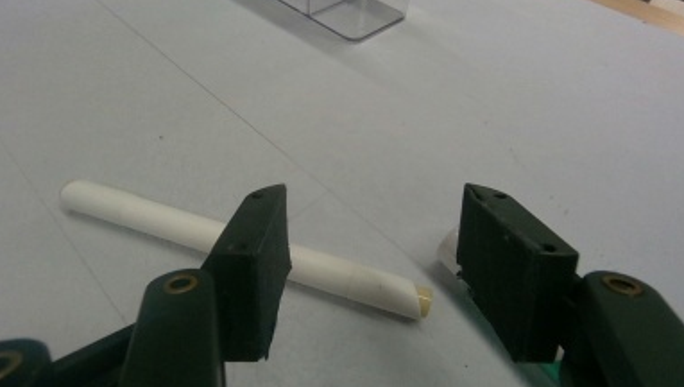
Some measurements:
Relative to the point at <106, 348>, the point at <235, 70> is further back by 6.4 inches.
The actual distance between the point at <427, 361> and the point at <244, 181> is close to 4.1 inches.
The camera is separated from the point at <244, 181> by 6.9 inches.
